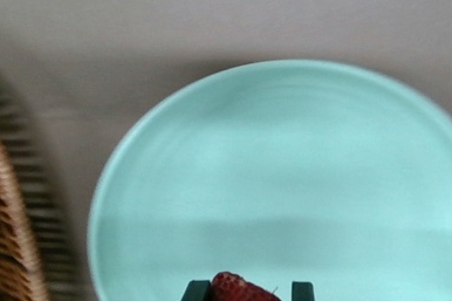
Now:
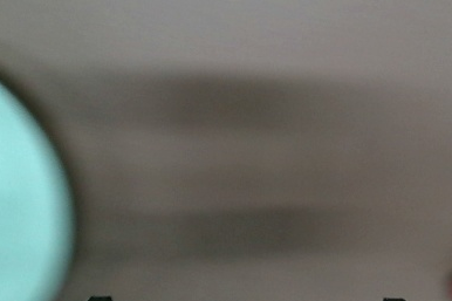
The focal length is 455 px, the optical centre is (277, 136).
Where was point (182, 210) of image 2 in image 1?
out of view
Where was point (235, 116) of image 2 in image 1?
out of view
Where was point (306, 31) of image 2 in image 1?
out of view
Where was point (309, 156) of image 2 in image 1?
out of view
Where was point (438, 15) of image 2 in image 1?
out of view
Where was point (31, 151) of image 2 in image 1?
out of view
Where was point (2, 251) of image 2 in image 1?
out of view
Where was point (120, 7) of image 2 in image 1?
out of view
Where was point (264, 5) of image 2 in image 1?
out of view
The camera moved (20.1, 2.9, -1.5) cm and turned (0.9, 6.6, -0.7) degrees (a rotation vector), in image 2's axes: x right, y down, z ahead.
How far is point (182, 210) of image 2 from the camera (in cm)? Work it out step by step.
Same point in image 1: out of view, so can't triangulate
Depth ≈ 27.6 cm
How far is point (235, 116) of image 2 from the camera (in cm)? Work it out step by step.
Same point in image 1: out of view, so can't triangulate
Depth ≈ 26.3 cm
